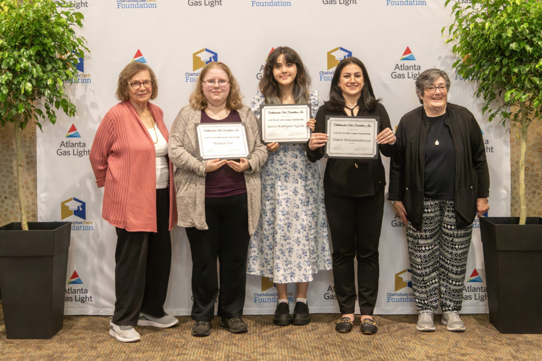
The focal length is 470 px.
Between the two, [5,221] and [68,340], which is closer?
[68,340]

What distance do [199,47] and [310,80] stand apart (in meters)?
0.84

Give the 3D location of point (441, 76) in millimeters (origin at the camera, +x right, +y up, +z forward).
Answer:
(1064, 649, 2936)

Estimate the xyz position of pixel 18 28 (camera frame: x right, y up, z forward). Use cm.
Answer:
(-149, 90, 277)

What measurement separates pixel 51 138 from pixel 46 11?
920mm

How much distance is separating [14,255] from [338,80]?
2.31 meters

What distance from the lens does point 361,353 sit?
2740 mm

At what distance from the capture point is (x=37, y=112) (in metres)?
3.05

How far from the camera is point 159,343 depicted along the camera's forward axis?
2.91m

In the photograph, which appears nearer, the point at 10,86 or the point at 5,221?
the point at 10,86

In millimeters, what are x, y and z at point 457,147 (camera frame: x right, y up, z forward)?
(1166, 205, 2932)

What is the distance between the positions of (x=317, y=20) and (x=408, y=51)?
68cm

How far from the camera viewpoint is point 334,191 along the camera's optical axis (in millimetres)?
2984

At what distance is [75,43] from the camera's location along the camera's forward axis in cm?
304

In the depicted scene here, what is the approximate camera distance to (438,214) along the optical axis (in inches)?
119

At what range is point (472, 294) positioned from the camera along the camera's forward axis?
341cm

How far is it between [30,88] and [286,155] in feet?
5.20

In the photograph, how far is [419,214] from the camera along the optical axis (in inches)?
117

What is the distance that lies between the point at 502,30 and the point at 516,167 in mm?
1127

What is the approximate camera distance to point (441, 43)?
10.9 feet

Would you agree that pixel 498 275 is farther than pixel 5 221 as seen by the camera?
No
